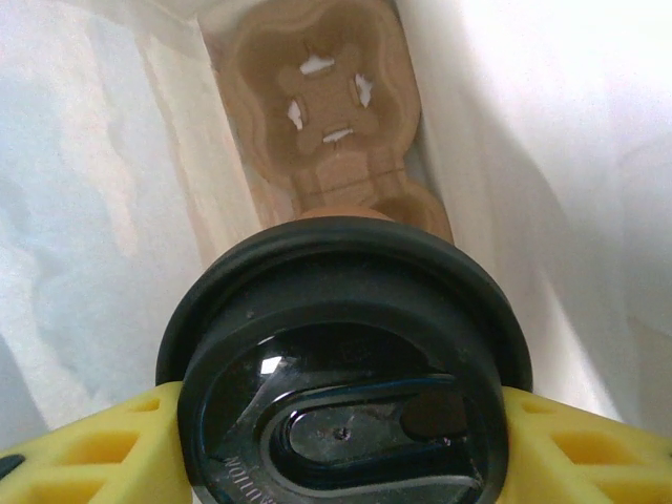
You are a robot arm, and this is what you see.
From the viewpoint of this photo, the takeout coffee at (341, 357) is 3.1 inches away.
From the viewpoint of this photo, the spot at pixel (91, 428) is 2.9 inches away.
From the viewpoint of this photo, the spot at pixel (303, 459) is 3.5 inches away.
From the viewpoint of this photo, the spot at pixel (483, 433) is 3.1 inches away.
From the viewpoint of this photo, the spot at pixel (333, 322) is 2.9 inches away.
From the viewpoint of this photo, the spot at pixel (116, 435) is 2.8 inches away.
